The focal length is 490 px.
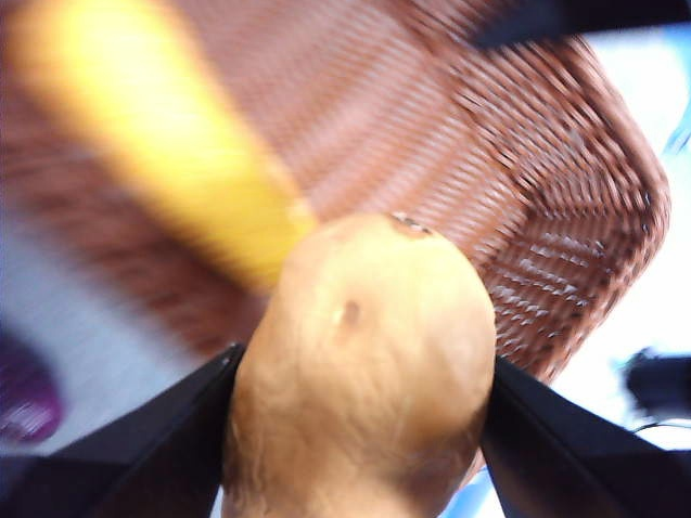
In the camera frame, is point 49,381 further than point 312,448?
Yes

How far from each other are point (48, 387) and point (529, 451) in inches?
9.74

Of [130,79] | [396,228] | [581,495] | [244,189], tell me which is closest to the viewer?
[581,495]

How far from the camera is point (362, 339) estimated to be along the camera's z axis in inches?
3.46

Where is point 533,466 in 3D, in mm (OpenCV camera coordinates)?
(35, 39, 92)

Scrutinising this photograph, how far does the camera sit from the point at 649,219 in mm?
271

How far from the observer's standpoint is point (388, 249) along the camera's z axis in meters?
0.094

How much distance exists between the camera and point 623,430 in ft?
0.280

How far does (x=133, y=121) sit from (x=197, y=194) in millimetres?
41

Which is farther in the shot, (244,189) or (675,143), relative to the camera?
(675,143)

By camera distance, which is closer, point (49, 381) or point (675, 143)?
point (49, 381)

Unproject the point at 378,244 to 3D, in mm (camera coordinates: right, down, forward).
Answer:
(6, -3, 95)

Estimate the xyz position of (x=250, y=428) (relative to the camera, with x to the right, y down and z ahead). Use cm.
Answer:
(-1.9, 3.3, 9.7)

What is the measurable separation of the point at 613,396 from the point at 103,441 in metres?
0.480

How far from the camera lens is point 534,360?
0.265 meters

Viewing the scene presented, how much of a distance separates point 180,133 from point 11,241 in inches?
5.26

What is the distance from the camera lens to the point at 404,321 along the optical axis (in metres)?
0.088

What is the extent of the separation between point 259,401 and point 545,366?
8.06 inches

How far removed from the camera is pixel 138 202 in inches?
10.08

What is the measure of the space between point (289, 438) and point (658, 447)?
0.195 feet

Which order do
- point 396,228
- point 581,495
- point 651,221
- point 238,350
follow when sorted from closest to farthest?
point 581,495 → point 396,228 → point 238,350 → point 651,221

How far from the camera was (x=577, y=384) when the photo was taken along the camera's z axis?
17.38 inches

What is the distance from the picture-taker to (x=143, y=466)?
0.079m
